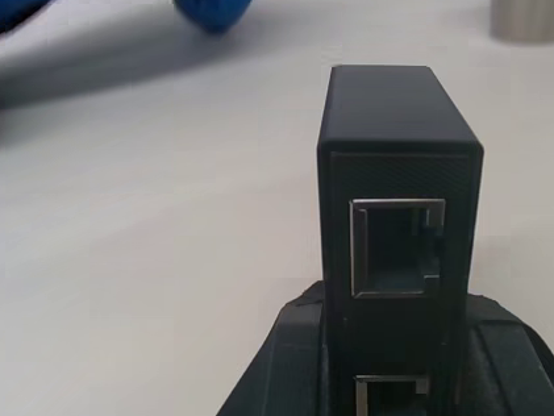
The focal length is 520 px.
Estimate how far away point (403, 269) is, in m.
0.071
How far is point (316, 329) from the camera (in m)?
0.076
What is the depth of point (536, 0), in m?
0.280
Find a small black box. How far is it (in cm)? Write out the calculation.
Location: (399, 150)
Edges: (324, 267), (469, 267)
Size in the image = 469 − 324 = 145 px
True size ≈ 2.0 cm
Depth = focal length × true size ÷ size in the image = 520 × 2.0 ÷ 145 = 7.2 cm
